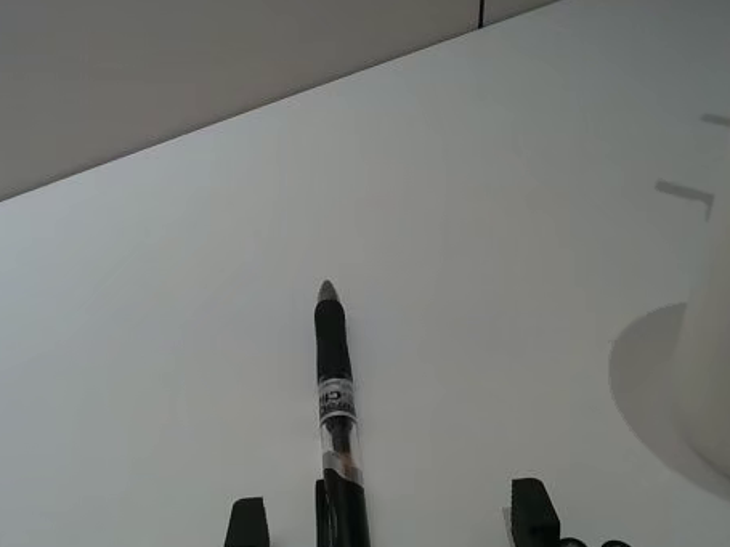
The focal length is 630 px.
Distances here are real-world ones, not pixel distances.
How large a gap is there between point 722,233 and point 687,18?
42.3cm

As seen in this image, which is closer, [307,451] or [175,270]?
[307,451]

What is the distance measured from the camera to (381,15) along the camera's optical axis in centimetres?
42.6

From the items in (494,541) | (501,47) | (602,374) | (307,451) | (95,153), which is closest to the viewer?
(494,541)

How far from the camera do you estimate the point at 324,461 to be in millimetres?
194

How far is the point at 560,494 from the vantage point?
0.630 ft

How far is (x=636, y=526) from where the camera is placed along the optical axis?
182 millimetres

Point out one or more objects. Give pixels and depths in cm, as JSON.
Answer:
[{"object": "white counter", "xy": [92, 329], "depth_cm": 24.1}, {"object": "black pen", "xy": [336, 413], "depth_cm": 20.4}]

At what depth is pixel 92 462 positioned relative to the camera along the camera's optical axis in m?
0.198

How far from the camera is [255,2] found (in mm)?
366

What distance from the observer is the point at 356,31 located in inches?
16.54

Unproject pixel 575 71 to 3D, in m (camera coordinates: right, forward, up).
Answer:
(0.141, 0.429, 0.135)

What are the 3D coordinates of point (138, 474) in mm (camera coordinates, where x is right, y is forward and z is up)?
(-71, 196, -63)

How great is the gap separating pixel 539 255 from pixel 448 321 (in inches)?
2.39

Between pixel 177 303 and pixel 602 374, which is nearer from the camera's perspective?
pixel 602 374

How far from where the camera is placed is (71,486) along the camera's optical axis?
0.630ft

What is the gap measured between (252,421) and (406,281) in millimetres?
91

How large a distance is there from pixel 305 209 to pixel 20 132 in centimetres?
14.7
